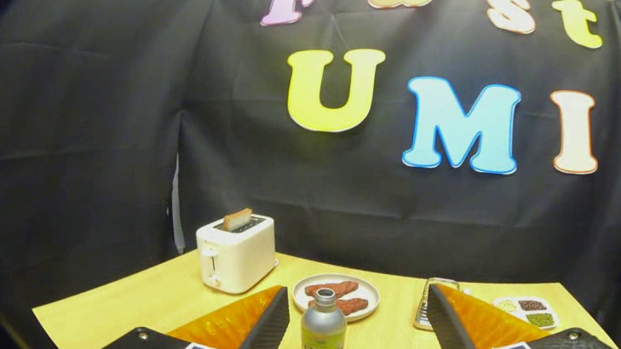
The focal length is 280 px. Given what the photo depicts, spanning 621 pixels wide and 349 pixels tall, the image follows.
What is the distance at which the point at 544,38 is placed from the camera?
1.727ft

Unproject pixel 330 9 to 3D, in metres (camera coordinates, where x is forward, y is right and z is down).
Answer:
(0.836, 0.039, -0.677)

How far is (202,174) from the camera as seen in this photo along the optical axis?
1.085 m

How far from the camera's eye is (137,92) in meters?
0.924

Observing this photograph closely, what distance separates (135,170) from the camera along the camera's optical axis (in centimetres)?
96.3

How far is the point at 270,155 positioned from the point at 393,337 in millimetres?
715

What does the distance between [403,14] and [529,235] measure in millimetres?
872

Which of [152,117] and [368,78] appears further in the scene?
[152,117]

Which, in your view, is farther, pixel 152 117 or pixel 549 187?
pixel 152 117

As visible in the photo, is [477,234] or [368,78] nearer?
[477,234]

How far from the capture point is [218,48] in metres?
1.055

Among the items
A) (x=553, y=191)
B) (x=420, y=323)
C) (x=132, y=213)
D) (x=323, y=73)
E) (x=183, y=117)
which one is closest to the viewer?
(x=420, y=323)

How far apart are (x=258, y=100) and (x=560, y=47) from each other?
1.044 metres

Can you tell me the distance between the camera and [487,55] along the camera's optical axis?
2.031 feet

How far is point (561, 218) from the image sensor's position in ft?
1.755

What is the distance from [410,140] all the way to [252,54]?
70.4 cm

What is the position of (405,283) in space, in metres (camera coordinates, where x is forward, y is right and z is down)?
(0.629, 0.231, 0.322)

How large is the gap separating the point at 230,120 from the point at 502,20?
1024 millimetres

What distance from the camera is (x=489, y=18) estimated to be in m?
0.603

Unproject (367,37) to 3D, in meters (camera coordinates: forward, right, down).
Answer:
(0.777, 0.162, -0.506)

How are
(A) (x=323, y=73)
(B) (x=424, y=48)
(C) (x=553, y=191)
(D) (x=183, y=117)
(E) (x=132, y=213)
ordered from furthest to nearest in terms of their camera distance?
(D) (x=183, y=117)
(E) (x=132, y=213)
(A) (x=323, y=73)
(B) (x=424, y=48)
(C) (x=553, y=191)

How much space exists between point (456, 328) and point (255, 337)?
3.21 inches

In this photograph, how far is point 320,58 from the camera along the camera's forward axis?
842 millimetres
